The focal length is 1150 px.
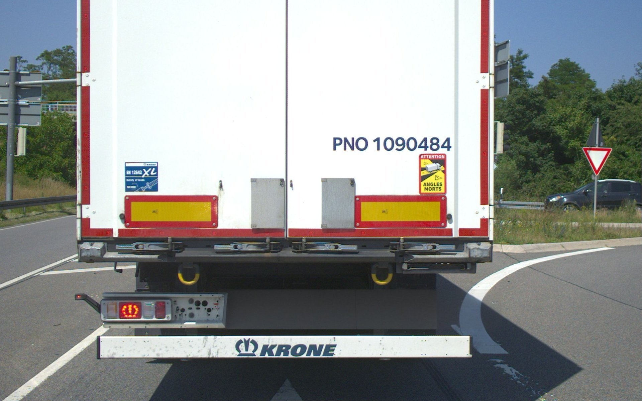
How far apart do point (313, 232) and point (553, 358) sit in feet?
12.2

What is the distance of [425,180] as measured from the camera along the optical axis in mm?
7401

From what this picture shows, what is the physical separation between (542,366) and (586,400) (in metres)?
1.50

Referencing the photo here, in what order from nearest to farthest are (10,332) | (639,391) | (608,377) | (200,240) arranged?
(200,240)
(639,391)
(608,377)
(10,332)

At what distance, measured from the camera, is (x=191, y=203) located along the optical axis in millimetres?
6954

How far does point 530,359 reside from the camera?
9987 millimetres

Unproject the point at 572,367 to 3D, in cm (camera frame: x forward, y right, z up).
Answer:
(957, 212, -142)

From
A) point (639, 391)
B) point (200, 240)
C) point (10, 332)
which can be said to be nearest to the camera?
point (200, 240)

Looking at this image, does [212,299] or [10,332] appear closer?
[212,299]

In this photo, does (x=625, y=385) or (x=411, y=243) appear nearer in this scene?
(x=411, y=243)

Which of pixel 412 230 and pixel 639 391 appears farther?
pixel 639 391

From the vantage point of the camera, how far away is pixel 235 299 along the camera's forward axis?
9563 mm

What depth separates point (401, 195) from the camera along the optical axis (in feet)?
23.9

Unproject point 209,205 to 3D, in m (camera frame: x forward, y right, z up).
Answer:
(7.01, -0.67, -0.05)

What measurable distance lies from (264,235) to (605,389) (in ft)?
10.5

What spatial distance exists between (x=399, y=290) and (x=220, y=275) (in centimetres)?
153

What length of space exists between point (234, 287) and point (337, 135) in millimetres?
2769

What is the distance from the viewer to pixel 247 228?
7360 millimetres

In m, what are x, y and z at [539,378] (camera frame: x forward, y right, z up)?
(9.07, 1.74, -1.43)

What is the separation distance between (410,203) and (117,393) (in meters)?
2.45

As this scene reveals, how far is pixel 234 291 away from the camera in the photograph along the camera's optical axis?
9.55 meters

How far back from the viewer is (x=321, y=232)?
7353 millimetres

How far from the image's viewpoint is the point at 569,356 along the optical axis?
10211 mm
